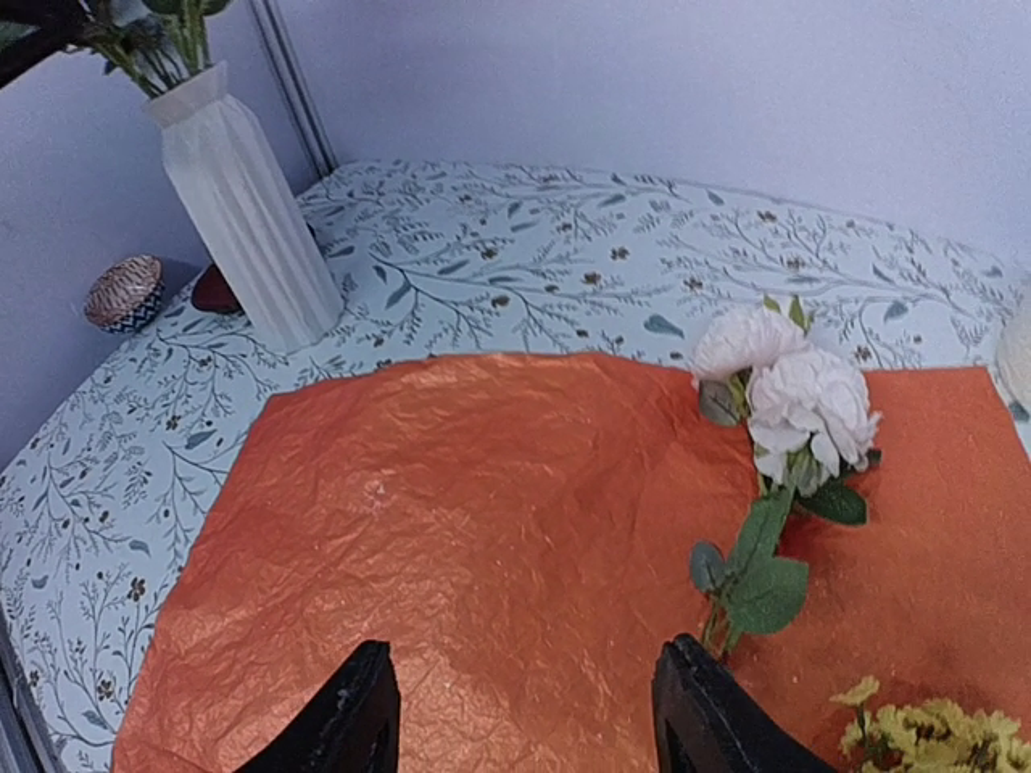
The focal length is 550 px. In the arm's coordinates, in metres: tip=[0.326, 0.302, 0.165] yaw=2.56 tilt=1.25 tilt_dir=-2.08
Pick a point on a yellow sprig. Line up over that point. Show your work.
Yellow sprig: at (927, 733)
Spot straight below the gripper: (596, 754)
Gap right in the image ≈ 0.140 m
Gap up in the image ≈ -0.024 m, after correcting for the viewing angle (in raw pixels, the point is above the landing spot)
Image right, in the arm's axes = (cos(yaw), sin(yaw)) = (cos(2.56), sin(2.56)) = (-0.836, 0.549)
Image up, in the arm's axes = (-sin(yaw), cos(yaw)) = (-0.549, -0.836)
Move = gap right · image right + gap up · image up = 0.140 · (-0.836, 0.549) + (-0.024) · (-0.549, -0.836) = (-0.104, 0.097) m
Goal = tip + move = (0.326, 0.302) + (-0.104, 0.097) = (0.222, 0.399) m
Distance to move = √((-0.104)² + 0.097²) = 0.142 m
Lined up to begin with (within 0.02 m)? 0.142 ≥ 0.02, so no
